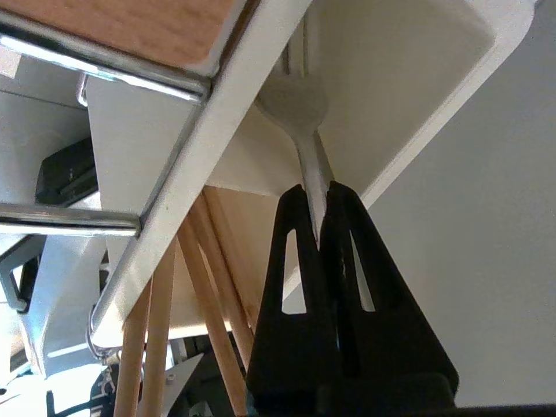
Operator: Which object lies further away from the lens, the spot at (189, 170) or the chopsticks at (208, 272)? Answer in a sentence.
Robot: Comparing the spot at (189, 170) with the chopsticks at (208, 272), the object at greater depth is the chopsticks at (208, 272).
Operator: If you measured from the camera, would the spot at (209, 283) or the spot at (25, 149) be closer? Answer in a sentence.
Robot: Weighing the spot at (209, 283) against the spot at (25, 149) for camera distance, the nearer is the spot at (209, 283).
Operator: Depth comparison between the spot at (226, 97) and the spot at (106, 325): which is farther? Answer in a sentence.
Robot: Of the spot at (226, 97) and the spot at (106, 325), the one sitting further away is the spot at (106, 325).
